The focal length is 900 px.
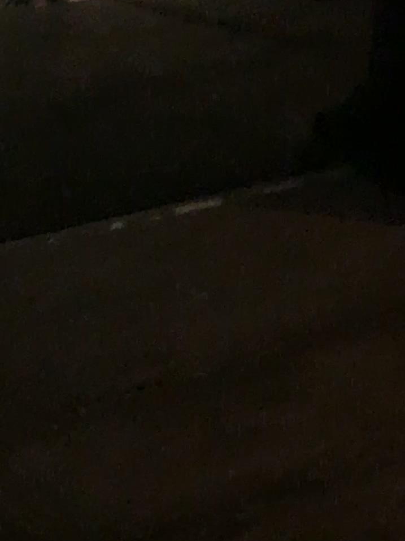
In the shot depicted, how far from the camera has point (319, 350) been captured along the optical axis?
2.40 metres

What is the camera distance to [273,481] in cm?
197

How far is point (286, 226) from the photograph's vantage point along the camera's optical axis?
10.0 feet

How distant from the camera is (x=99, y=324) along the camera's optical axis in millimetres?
2530

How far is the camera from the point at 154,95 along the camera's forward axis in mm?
4922

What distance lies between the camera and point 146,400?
2222 millimetres

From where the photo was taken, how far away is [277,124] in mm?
4466

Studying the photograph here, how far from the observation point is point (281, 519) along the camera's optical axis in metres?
1.87

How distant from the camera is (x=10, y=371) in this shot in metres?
2.34

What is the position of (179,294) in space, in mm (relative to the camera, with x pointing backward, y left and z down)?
(-2668, 67, 72)

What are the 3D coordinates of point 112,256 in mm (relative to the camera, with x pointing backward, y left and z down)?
(-2894, 292, -45)

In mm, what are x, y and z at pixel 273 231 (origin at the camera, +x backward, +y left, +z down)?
(-3030, -236, -130)
